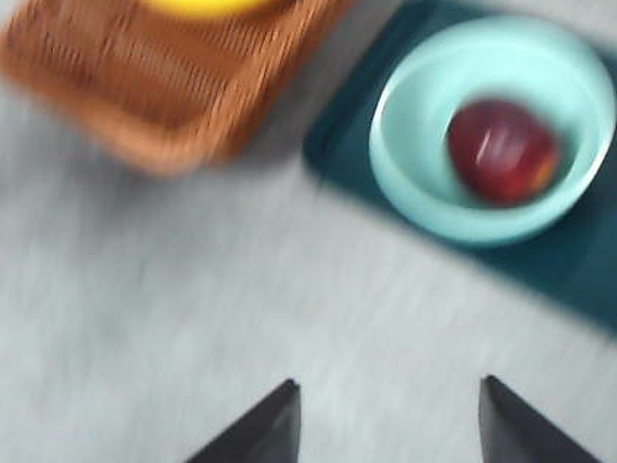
Compute the lateral displacement of the bowl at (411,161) from the center of the fingertips. (in cm)
right by 1.3 centimetres

Give me the side offset to the plum, measured from the fingertips.
(a) right by 5.8 centimetres (b) left by 5.8 centimetres
(a)

The bowl: still ahead of the fingertips after they advance 40 centimetres in the direction they face?
(a) No (b) Yes
(a)

How far away along the pointing direction is the plum from the gripper fingertips?
(a) 109.6 centimetres (b) 10.3 centimetres (c) 22.7 centimetres (d) 49.9 centimetres
(c)

